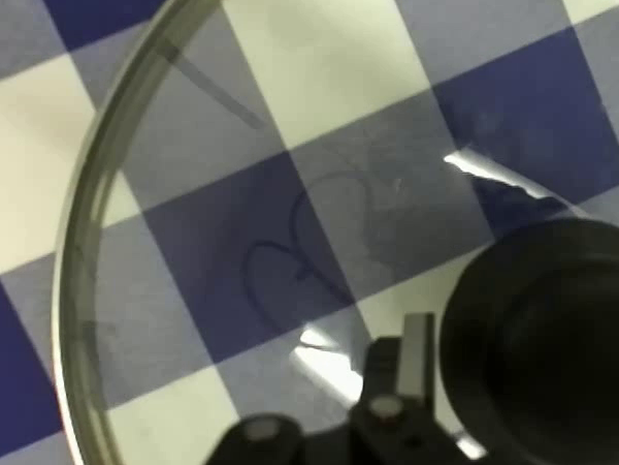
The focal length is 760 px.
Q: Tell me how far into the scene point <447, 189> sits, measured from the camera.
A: Its depth is about 200 millimeters.
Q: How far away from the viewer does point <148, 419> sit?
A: Somewhere near 212 millimeters.
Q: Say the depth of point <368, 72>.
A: Maybe 200 millimeters.
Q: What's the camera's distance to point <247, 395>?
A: Point <247, 395> sits about 209 millimeters away.
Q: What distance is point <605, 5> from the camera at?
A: It's about 192 millimeters away.
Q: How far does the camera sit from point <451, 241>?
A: It's roughly 201 millimeters from the lens.
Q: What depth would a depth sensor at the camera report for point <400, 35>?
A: Point <400, 35> sits about 198 millimeters away.
